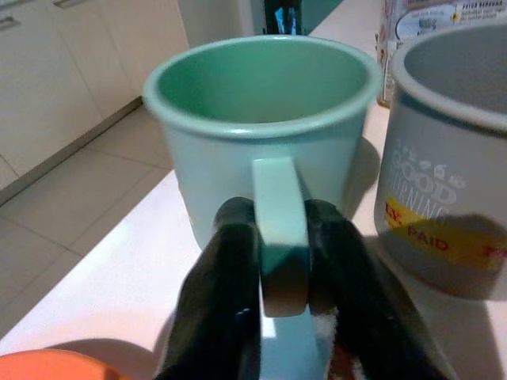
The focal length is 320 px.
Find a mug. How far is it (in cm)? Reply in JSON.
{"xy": [250, 132], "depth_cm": 9.0}
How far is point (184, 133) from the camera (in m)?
0.102
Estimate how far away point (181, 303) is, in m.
0.065
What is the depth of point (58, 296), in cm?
15.4
